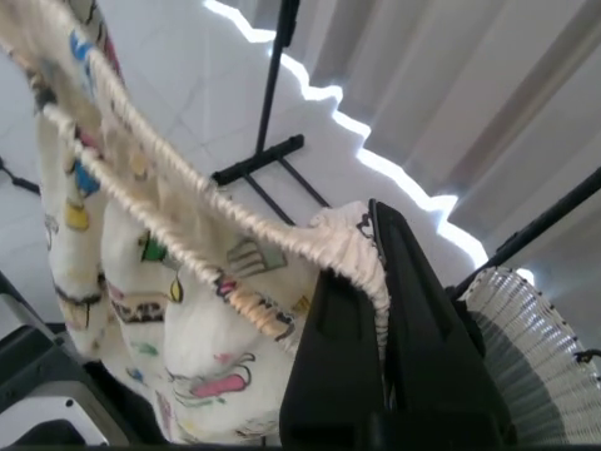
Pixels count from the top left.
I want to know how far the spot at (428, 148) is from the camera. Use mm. 1373
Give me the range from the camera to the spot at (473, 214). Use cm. 134.8
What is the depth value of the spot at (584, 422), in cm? 70.4
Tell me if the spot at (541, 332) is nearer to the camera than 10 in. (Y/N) N
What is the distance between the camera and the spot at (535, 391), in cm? 80.8
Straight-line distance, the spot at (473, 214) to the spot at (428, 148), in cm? 27.6
